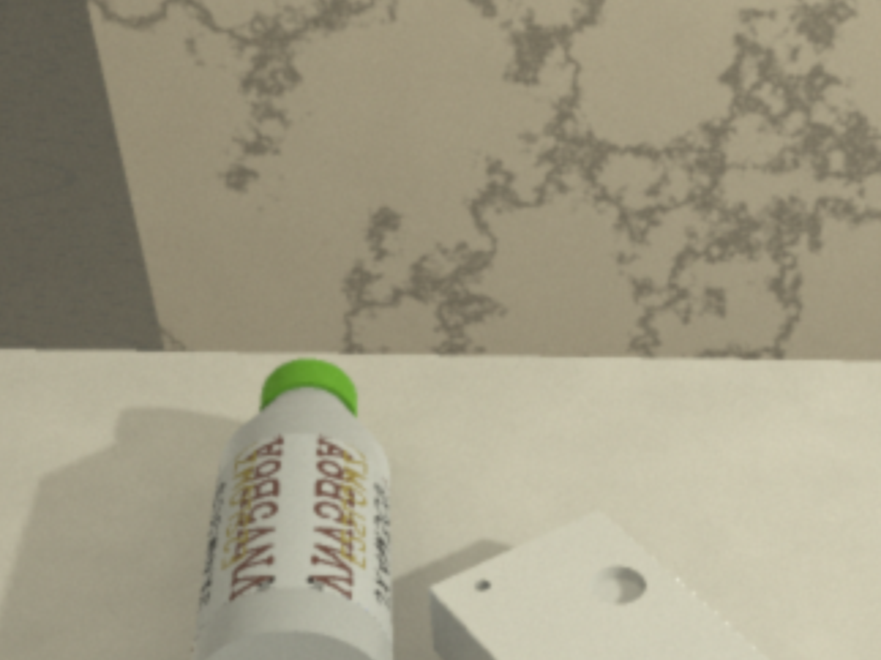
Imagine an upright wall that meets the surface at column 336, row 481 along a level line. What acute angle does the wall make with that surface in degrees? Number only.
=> 60
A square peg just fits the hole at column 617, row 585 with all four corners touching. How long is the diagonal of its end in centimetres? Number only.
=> 1.5
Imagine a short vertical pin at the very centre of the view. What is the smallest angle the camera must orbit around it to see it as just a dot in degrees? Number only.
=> 58
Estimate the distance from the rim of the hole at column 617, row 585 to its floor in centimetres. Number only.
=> 0.5
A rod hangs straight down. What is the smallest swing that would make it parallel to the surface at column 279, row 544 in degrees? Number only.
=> 88
